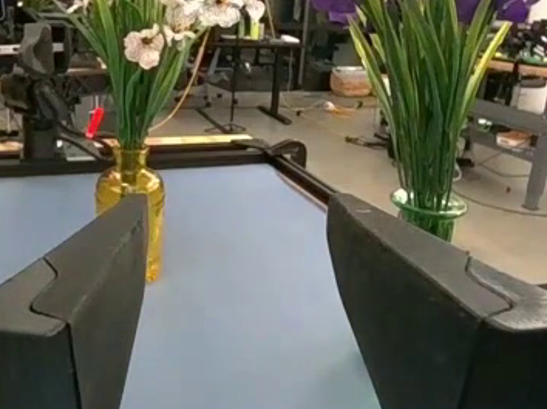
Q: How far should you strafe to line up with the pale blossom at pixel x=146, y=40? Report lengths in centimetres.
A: About 5.3 centimetres to the left.
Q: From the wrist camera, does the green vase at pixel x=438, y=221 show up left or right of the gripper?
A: Right, no doubt.
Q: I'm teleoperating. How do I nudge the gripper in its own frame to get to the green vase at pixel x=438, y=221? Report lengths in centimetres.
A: It's 14.3 centimetres to the right, 11.1 centimetres down and 18.9 centimetres forward.
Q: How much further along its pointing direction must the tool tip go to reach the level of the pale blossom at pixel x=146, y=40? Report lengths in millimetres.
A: 280 millimetres ahead.
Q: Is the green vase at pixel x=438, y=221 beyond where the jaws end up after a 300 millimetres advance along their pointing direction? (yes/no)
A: No
